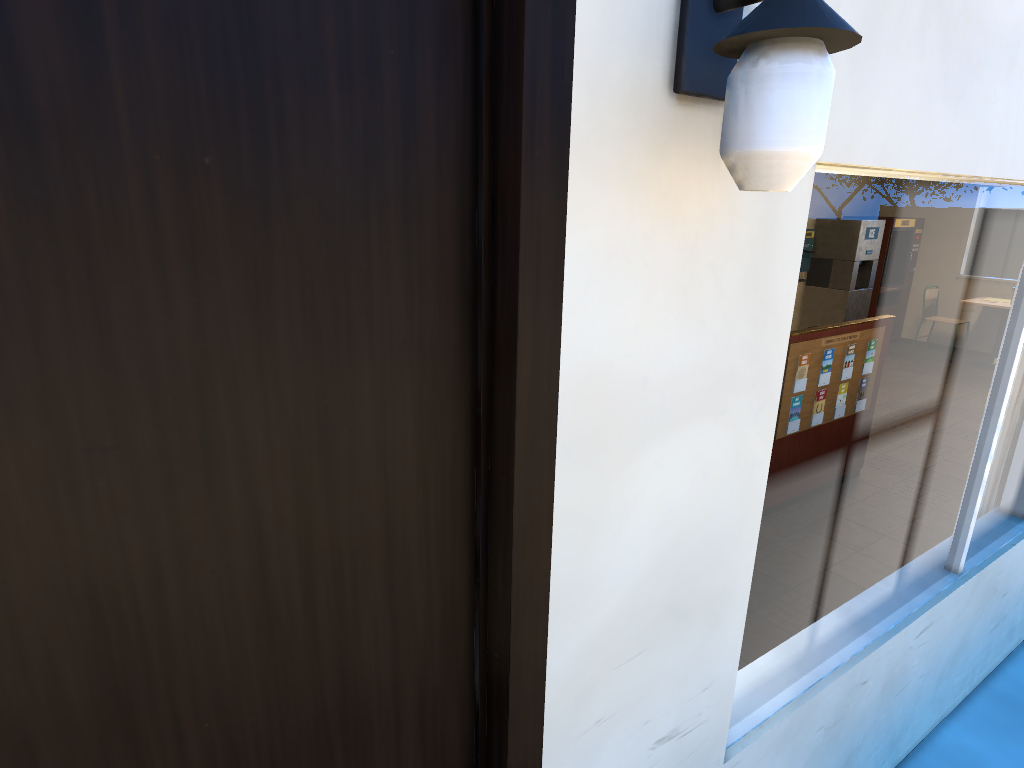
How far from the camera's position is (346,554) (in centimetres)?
72.7

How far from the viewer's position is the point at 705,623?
108.7cm

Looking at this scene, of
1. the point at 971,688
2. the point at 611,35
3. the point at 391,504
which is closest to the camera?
the point at 611,35

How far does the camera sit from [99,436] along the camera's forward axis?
553 mm

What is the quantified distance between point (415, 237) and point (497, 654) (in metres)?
0.573

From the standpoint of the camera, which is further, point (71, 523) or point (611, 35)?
point (611, 35)

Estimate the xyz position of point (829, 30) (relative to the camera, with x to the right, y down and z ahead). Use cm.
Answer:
(31.2, -34.8, 60.1)

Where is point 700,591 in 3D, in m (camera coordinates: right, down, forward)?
(0.324, 0.357, 1.051)

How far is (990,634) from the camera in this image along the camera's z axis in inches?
88.34

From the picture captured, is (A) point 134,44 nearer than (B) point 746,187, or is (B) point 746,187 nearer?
(A) point 134,44

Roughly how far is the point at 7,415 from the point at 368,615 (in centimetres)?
44.0

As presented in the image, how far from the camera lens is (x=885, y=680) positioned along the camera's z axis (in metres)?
1.713

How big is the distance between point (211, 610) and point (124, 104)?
494mm

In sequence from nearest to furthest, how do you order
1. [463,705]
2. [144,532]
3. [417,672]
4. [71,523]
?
[71,523], [144,532], [417,672], [463,705]

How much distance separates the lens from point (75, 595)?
57.5 cm

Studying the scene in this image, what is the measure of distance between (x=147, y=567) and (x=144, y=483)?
0.089 metres

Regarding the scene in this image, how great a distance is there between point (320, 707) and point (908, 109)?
1289mm

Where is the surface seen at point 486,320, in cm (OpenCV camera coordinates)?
(-3.1, -7.6, 73.2)

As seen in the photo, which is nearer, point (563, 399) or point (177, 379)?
point (177, 379)

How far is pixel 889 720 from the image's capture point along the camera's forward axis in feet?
5.988

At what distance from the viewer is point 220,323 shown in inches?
23.07

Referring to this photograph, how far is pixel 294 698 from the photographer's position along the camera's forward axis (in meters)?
0.737

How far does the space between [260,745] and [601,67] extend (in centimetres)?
87.3
